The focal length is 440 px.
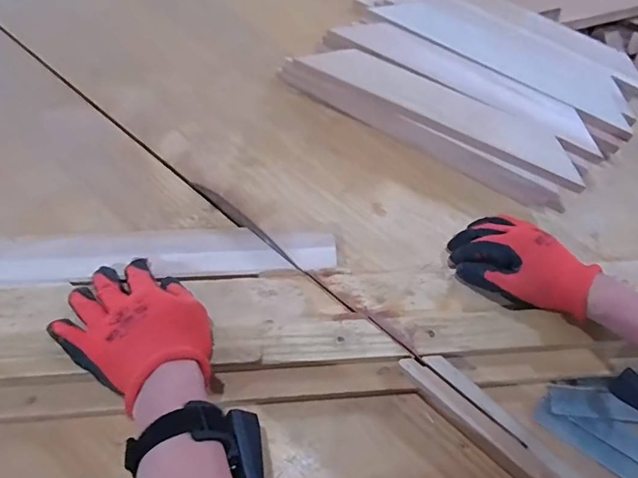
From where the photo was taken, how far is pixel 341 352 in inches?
16.89

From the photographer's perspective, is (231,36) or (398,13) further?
(231,36)

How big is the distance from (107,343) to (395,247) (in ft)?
1.043

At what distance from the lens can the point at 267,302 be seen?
47.7 centimetres

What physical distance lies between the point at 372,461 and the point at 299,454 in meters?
0.071

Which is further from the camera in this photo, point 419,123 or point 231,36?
point 231,36

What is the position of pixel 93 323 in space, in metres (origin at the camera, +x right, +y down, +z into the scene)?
(-0.205, 0.080, 0.429)

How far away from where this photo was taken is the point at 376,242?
0.538 m

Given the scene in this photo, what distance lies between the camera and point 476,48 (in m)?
0.612

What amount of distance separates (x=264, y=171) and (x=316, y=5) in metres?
0.339

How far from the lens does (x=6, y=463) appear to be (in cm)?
42.5

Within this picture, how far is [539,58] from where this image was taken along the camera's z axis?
61.5 cm

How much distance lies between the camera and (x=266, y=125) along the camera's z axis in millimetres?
633

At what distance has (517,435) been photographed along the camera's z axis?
38.5cm

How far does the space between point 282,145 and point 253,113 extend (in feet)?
0.224

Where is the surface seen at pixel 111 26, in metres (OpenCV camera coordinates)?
(-0.298, -0.306, 0.710)

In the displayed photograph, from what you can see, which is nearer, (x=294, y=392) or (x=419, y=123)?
(x=294, y=392)

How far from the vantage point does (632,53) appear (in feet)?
5.448

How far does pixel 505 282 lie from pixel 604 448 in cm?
19.4

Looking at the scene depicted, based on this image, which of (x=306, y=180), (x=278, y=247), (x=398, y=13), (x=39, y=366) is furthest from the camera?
(x=398, y=13)

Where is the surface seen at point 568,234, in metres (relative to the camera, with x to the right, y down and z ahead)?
(0.319, -0.005, 0.540)

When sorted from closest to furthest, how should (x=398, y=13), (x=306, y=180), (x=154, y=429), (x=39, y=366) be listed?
(x=154, y=429), (x=39, y=366), (x=306, y=180), (x=398, y=13)

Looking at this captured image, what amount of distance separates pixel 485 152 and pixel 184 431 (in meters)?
0.448
